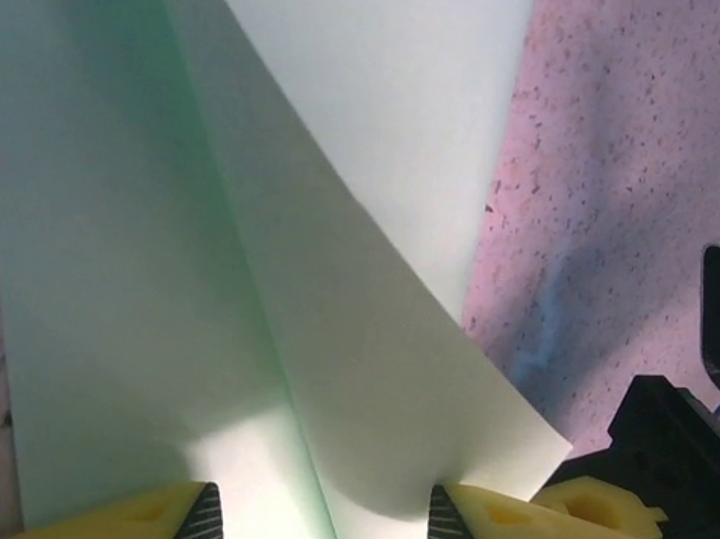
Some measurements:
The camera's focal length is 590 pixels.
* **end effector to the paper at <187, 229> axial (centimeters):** 0.6
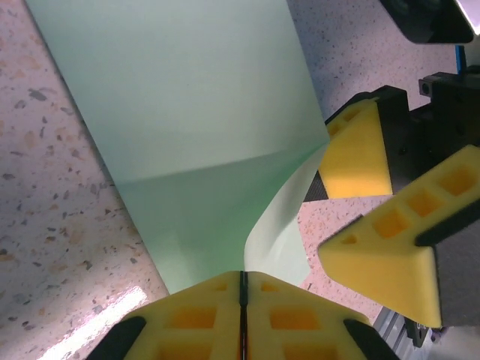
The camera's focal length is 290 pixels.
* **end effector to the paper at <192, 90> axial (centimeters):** 5.9
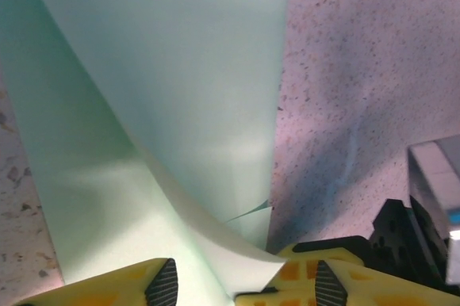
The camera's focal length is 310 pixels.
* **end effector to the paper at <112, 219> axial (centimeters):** 1.2
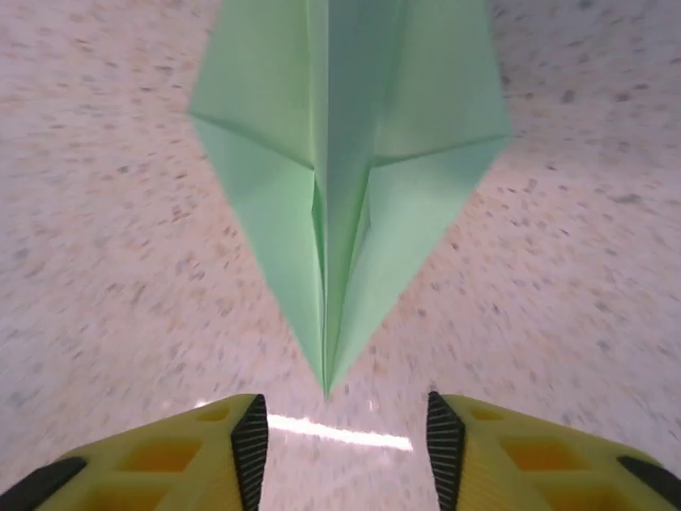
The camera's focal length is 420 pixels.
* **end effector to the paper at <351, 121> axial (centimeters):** 8.5
